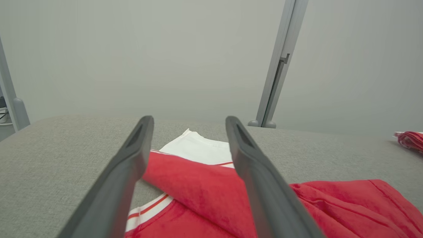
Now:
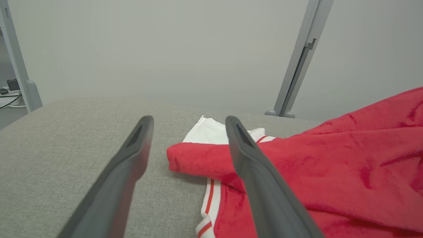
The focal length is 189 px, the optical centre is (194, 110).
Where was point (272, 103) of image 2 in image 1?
[254, 114]
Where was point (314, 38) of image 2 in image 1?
[288, 53]
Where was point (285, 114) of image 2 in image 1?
[267, 124]
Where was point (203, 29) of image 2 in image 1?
[186, 46]
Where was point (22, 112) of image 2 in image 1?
[8, 129]
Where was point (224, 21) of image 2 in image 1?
[205, 40]
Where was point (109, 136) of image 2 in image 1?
[95, 151]
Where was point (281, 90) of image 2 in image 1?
[262, 102]
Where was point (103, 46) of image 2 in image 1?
[91, 63]
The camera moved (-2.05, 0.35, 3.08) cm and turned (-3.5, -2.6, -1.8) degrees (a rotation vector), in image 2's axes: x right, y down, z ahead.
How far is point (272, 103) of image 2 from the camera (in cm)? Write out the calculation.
Match in image 1: (254, 114)
Lens distortion: small
Without the rotation = (254, 114) rotated by (3.5, 2.6, 1.8) degrees = (264, 104)
Shift in x = 264 − 272 = -8 px, too small to triangulate
Depth by eye ≈ 70.6 cm
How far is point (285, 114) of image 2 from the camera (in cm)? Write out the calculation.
Match in image 1: (267, 124)
Lens distortion: small
Without the rotation = (267, 124) rotated by (3.5, 2.6, 1.8) degrees = (276, 115)
Shift in x = 276 − 285 = -9 px, too small to triangulate
Depth by eye ≈ 72.2 cm
